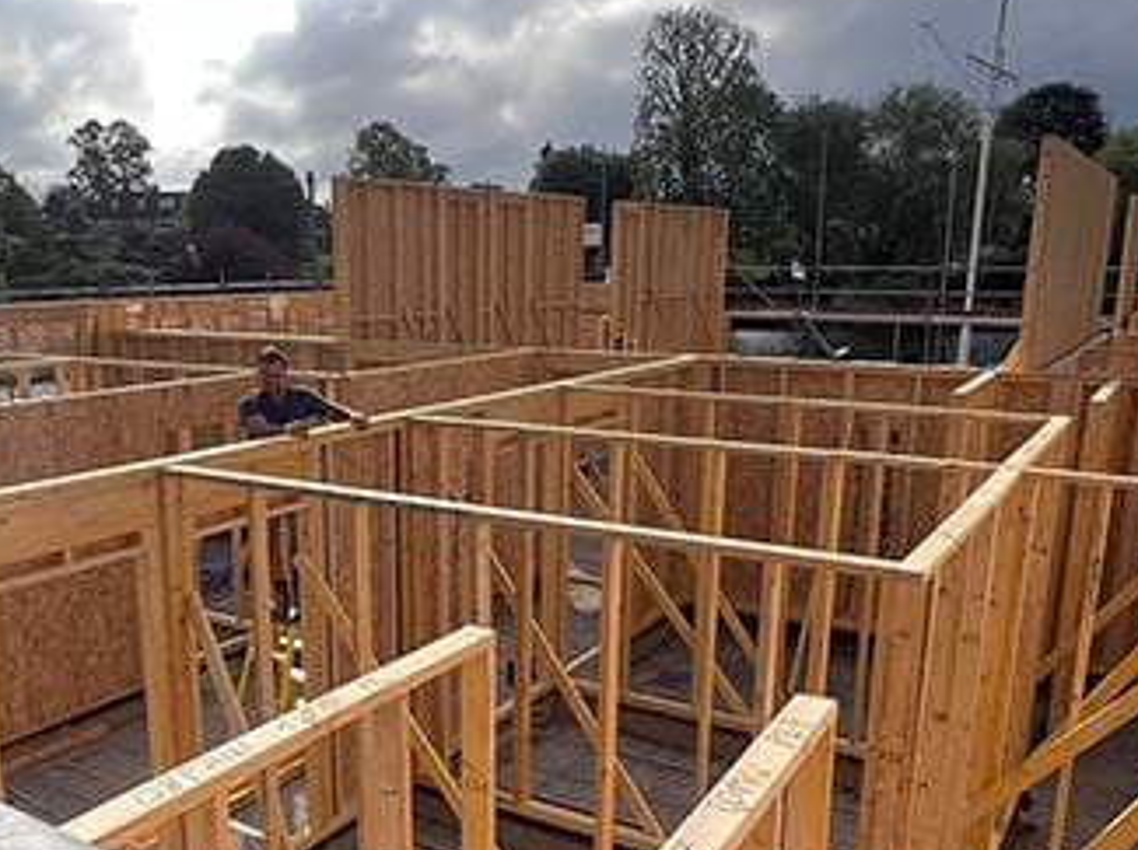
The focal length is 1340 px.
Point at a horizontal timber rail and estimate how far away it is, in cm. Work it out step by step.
Pixel: (376, 823)
Opposite edges: (64, 830), (491, 802)
Size in the image = sqrt((491 - 64)^2 + (830 - 802)^2) = 428 px
Physical size ≈ 98.1 cm
Depth = focal length * physical size / size in the image = 1340 * 98.1 / 428 = 307.1 cm
